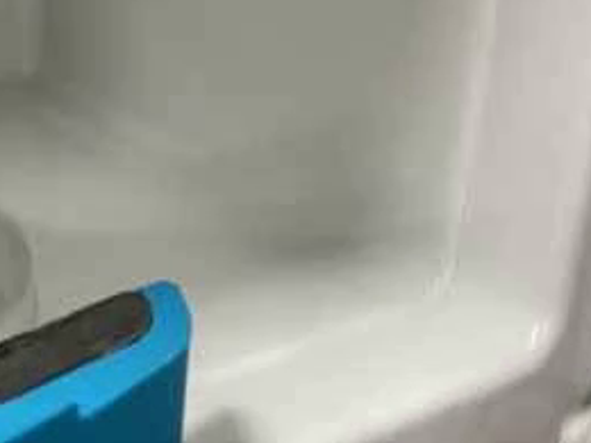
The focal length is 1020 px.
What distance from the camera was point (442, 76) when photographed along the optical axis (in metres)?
0.259

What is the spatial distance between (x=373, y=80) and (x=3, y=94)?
0.181 meters

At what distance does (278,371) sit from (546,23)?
0.318 ft

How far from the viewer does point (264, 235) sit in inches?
11.58

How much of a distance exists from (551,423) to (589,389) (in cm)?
1.3

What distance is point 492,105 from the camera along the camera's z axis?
0.249m

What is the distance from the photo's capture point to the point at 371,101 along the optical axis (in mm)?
277

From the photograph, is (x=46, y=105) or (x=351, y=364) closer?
(x=351, y=364)

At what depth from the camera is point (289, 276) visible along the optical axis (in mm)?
271

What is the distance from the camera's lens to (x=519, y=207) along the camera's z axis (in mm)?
249

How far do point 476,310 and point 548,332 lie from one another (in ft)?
0.059

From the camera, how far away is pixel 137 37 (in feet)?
1.151

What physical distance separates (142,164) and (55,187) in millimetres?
35

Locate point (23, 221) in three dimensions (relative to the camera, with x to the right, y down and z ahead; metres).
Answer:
(-0.078, 0.000, 0.288)

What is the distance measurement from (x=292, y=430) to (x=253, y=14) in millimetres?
141

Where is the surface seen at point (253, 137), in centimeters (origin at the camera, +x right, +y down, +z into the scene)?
(-1.3, -2.6, 31.2)

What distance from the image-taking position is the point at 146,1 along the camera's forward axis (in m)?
0.344

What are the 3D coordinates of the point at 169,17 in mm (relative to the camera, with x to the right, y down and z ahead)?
(-42, -68, 335)

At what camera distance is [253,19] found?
11.98 inches
